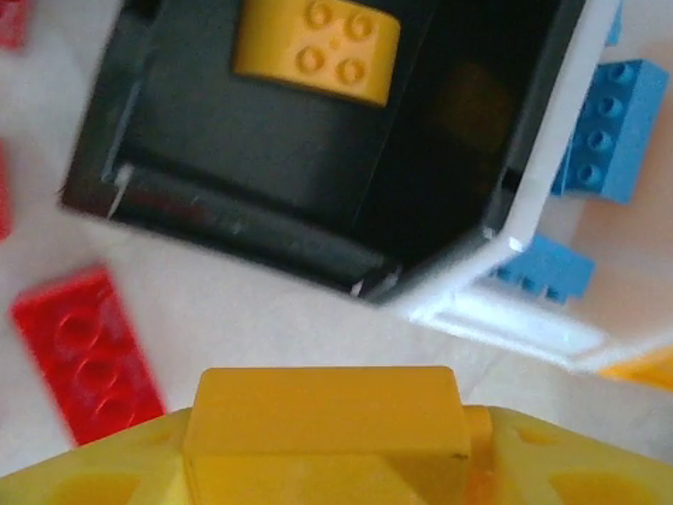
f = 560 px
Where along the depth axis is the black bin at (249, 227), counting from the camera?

Approximately 18.0 cm.

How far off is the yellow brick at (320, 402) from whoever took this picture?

Approximately 7.8 cm.

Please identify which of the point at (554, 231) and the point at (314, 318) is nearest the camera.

The point at (314, 318).

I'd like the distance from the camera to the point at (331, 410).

Approximately 7.7 cm.

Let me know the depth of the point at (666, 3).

Approximately 23.7 cm.

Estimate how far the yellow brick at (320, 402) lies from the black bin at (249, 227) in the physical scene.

Approximately 10.9 cm.

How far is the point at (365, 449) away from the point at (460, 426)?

Approximately 1.3 cm.

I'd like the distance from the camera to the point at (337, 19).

Approximately 19.5 cm.

